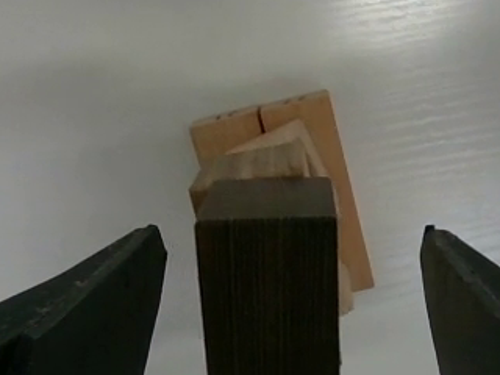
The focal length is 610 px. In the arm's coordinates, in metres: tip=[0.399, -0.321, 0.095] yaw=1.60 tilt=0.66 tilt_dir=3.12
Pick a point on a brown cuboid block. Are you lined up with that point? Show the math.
Brown cuboid block: at (267, 233)
Spot straight below the gripper: (289, 240)
Offset right in the picture ≈ -0.005 m
Offset up in the picture ≈ 0.009 m
Picture right, in the arm's axes = (cos(yaw), sin(yaw)) = (cos(1.60), sin(1.60)) = (-0.029, 1.000)
Picture up, in the arm's axes = (-sin(yaw), cos(yaw)) = (-1.000, -0.029)
Move = offset right × picture right + offset up × picture up = -0.005 × (-0.029, 1.000) + 0.009 × (-1.000, -0.029) = (-0.009, -0.005) m
Target = tip + move = (0.399, -0.321) + (-0.009, -0.005) = (0.390, -0.326) m
Distance to move = √((-0.009)² + (-0.005)²) = 0.010 m
Lined up (within 0.02 m)? 0.010 < 0.02, so yes
